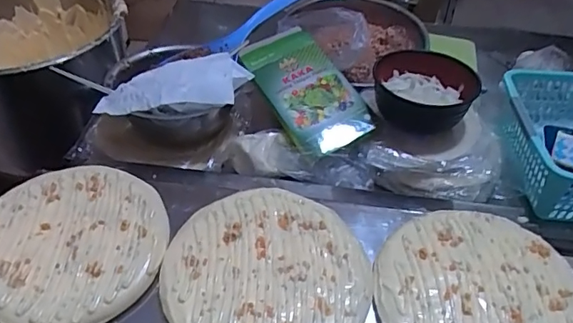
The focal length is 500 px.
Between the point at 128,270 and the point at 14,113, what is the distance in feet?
1.87

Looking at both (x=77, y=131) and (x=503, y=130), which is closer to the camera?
(x=503, y=130)

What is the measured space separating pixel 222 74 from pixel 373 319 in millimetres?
373

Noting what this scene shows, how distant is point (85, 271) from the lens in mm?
494

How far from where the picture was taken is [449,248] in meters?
0.52

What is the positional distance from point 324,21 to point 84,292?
522 millimetres

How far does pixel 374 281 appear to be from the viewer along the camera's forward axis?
1.624 ft

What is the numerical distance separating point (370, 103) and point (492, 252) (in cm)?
32.2

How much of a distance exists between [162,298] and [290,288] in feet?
0.41

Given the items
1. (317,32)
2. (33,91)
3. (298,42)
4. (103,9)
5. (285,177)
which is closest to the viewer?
(285,177)

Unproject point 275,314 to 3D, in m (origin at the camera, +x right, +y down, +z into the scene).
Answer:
(-0.011, 0.142, 0.465)

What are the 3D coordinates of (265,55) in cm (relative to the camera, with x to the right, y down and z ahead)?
(-3.2, -15.8, 74.8)

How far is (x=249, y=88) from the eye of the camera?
846mm

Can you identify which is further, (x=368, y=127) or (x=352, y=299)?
(x=368, y=127)

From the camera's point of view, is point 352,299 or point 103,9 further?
point 103,9

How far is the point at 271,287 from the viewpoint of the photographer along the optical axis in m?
0.48

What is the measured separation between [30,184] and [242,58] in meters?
0.34

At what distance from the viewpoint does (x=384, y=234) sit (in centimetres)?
56.4

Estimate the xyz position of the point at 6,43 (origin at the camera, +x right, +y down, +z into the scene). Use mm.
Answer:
(-618, -260, 1101)

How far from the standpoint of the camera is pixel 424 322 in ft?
1.51

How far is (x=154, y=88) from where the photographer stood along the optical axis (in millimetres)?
657

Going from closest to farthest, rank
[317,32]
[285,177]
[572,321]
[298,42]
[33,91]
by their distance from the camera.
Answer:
[572,321]
[285,177]
[298,42]
[317,32]
[33,91]

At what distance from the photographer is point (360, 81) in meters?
0.81
